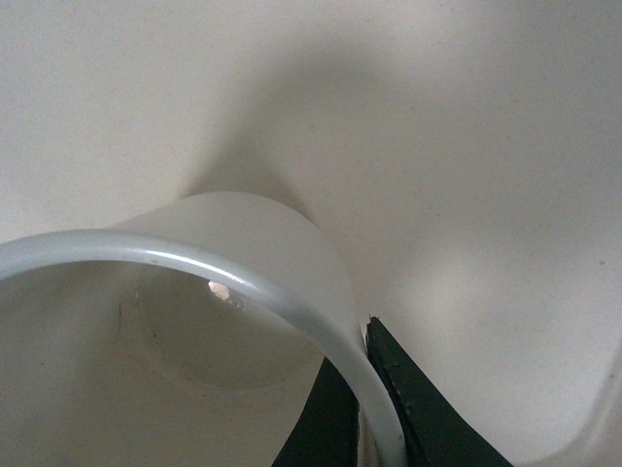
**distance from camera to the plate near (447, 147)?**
I'd say 14 centimeters.

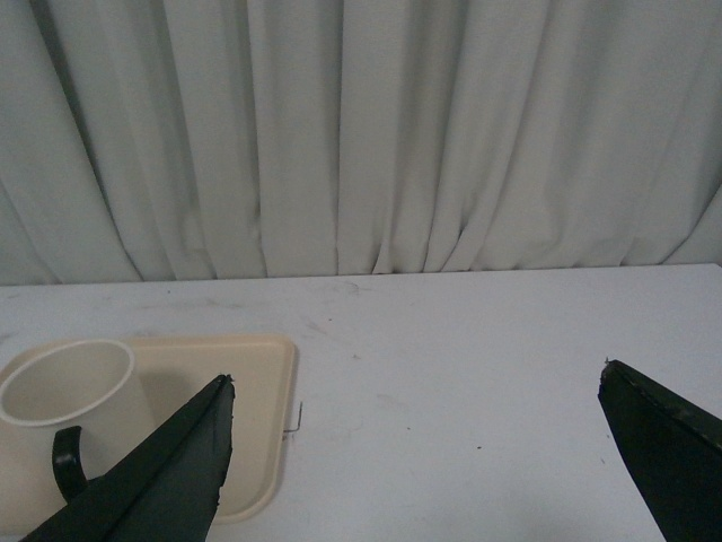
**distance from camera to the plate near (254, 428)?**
I'd say 41 centimeters.

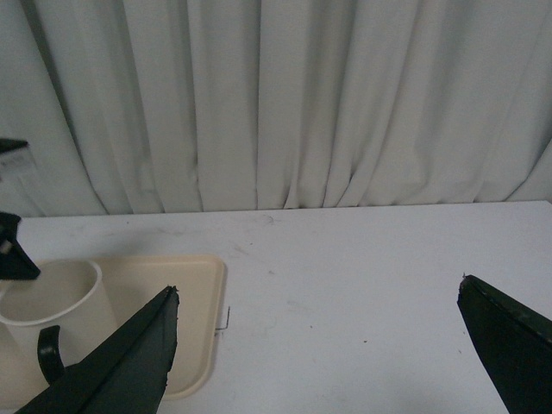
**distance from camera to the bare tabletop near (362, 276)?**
I'd say 49 centimeters.

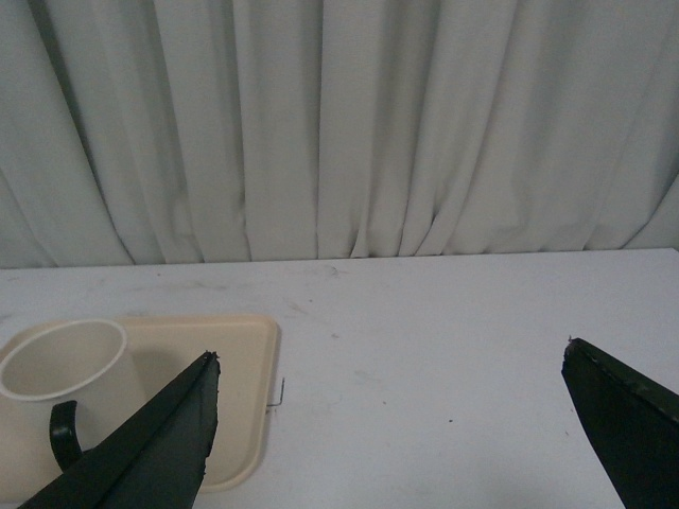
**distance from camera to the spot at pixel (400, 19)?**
I'd say 46 centimeters.

